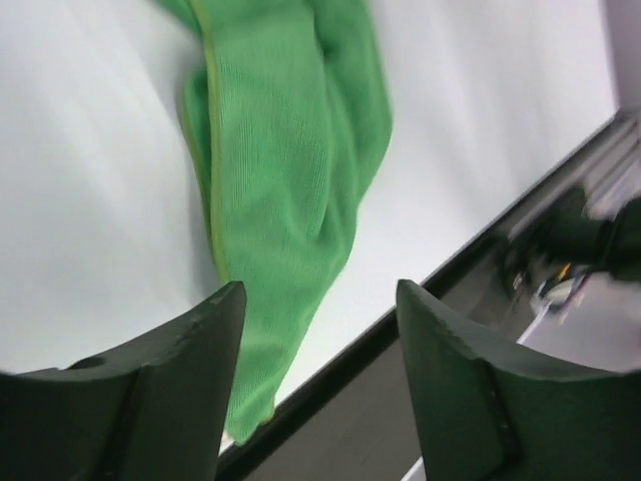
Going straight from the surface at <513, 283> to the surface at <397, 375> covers 176 mm.
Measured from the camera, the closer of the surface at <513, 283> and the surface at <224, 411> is the surface at <224, 411>.
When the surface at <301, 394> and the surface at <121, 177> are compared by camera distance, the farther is the surface at <301, 394>.
